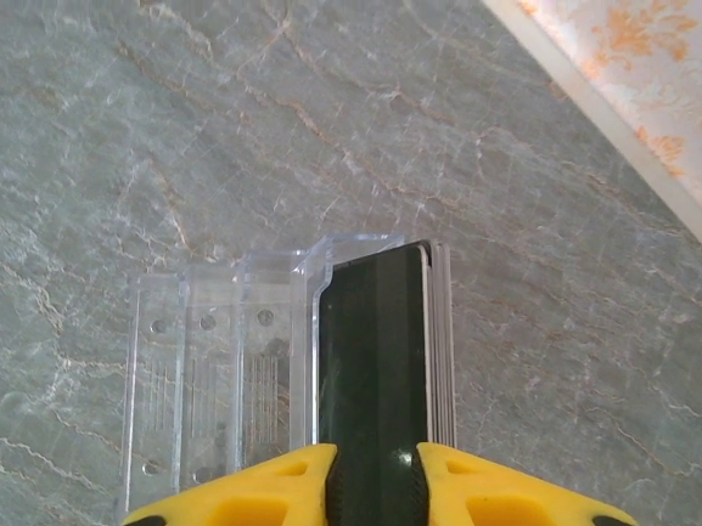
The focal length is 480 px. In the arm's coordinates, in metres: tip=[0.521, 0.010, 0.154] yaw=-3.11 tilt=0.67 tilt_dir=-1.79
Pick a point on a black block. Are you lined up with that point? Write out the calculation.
Black block: at (372, 352)
Going straight down, the gripper lands at: (355, 445)
Offset right in the image: about 0.005 m
Offset up in the image: about 0.024 m
Image right, in the arm's axes = (cos(yaw), sin(yaw)) = (cos(-3.11), sin(-3.11)) = (-1.000, -0.032)
Image up, in the arm's axes = (-sin(yaw), cos(yaw)) = (0.032, -1.000)
Move = offset right * image right + offset up * image up = 0.005 * (-1.000, -0.032) + 0.024 * (0.032, -1.000) = (-0.004, -0.024) m
Goal = tip + move = (0.521, 0.010) + (-0.004, -0.024) = (0.517, -0.014) m
Distance to move = sqrt((-0.004)^2 + (-0.024)^2) = 0.024 m
Lined up (within 0.02 m)? 0.024 >= 0.02, so no
